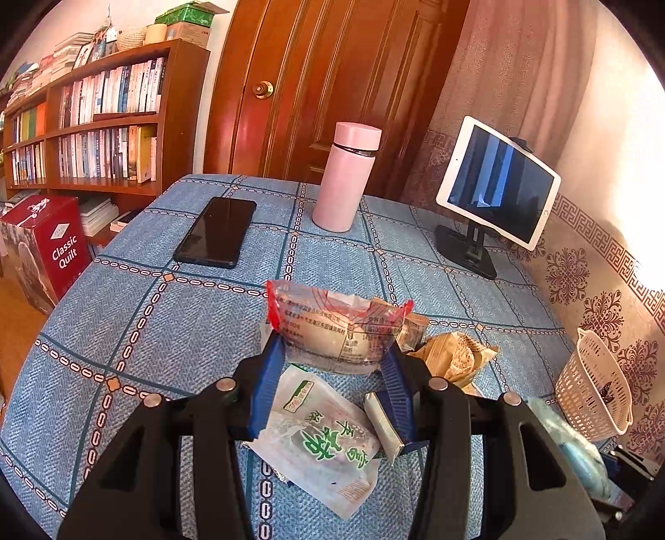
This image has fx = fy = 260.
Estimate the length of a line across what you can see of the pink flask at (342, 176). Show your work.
Real span ≈ 6.2 cm
Edges: (324, 171), (366, 183)
Apparent span = √((366 − 324)² + (183 − 171)²) = 44 px
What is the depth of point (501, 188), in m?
0.353
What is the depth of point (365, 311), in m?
0.103
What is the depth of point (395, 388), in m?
0.086
